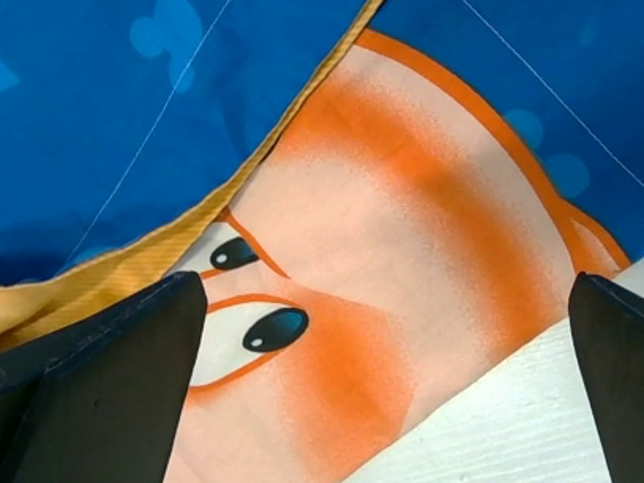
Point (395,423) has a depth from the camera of 25 centimetres.
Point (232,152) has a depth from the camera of 24 centimetres.
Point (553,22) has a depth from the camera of 19 centimetres.
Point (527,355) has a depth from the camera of 22 centimetres.
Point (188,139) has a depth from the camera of 25 centimetres.
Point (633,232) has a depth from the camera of 19 centimetres.
